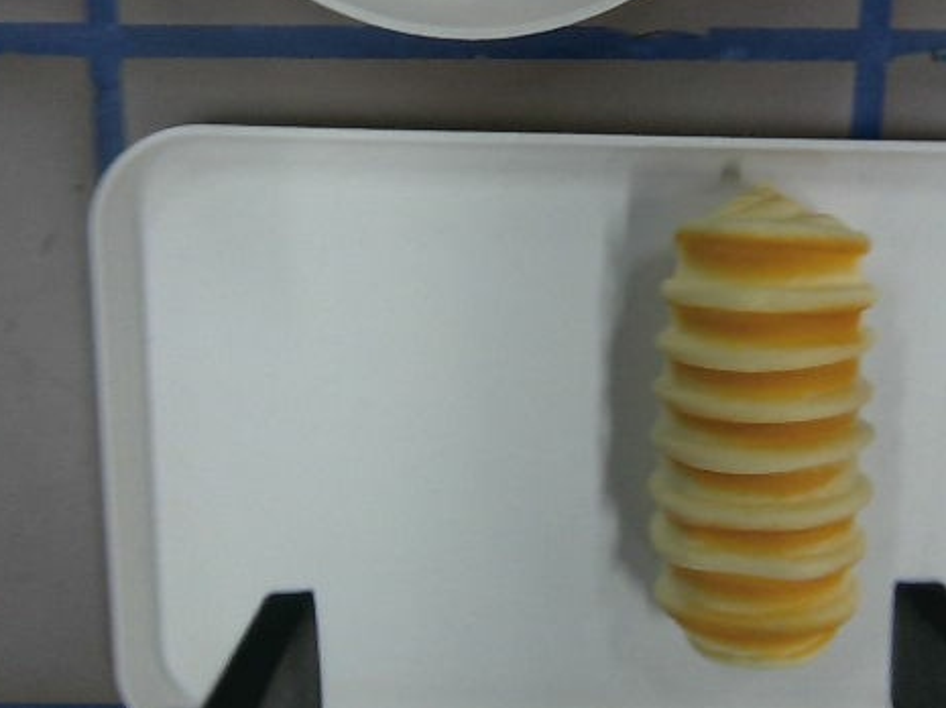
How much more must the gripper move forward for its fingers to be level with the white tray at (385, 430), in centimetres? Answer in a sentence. The fingertips would draw level with the white tray at (385, 430) after a forward move of 15.9 centimetres.
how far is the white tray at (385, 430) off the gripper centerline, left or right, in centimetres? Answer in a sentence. Measured sideways from the fingers, the position of the white tray at (385, 430) is 6.1 centimetres left.
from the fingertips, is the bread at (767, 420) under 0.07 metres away no
